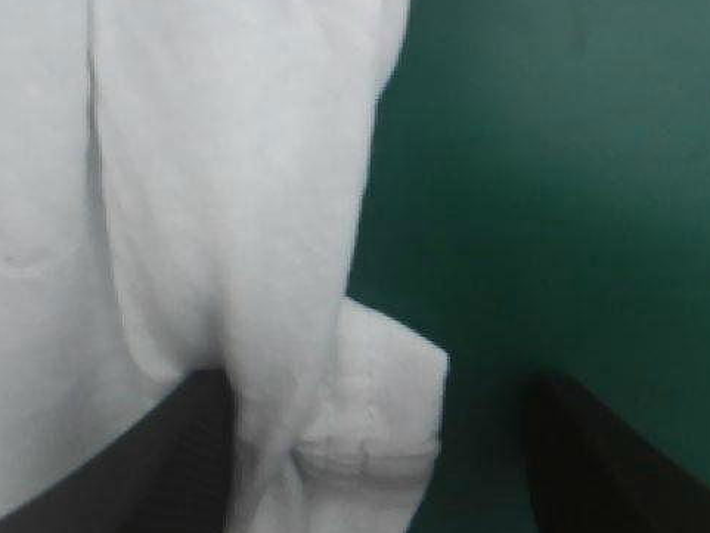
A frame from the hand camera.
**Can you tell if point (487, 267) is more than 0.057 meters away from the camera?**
Yes

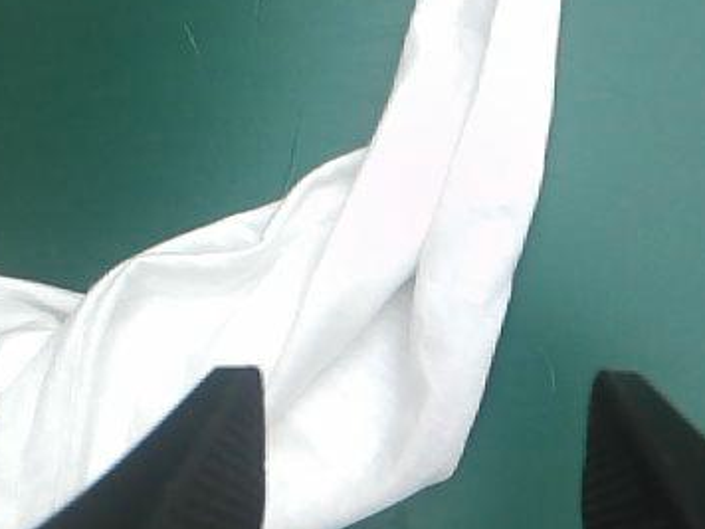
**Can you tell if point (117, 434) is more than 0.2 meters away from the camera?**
Yes

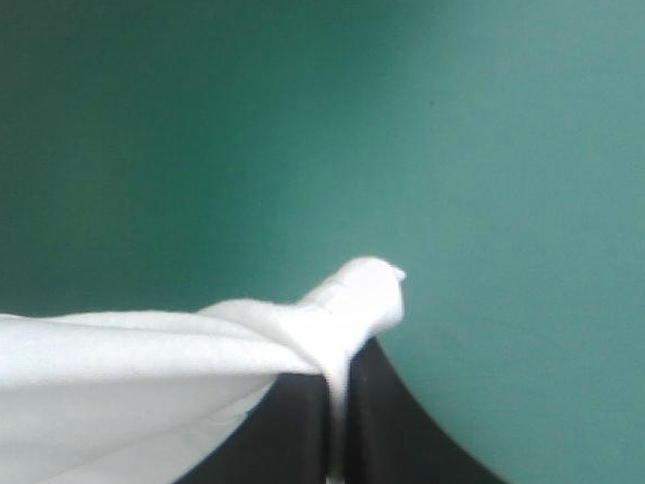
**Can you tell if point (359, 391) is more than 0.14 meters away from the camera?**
No

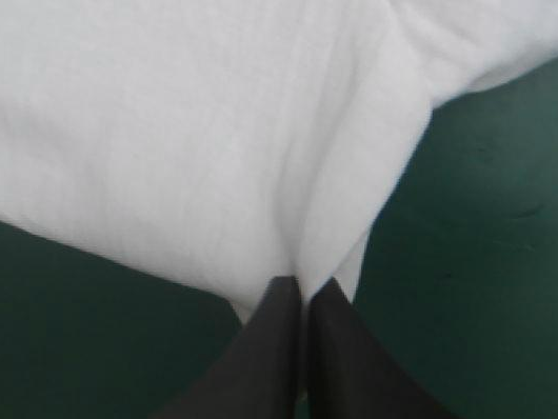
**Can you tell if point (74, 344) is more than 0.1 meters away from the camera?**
Yes

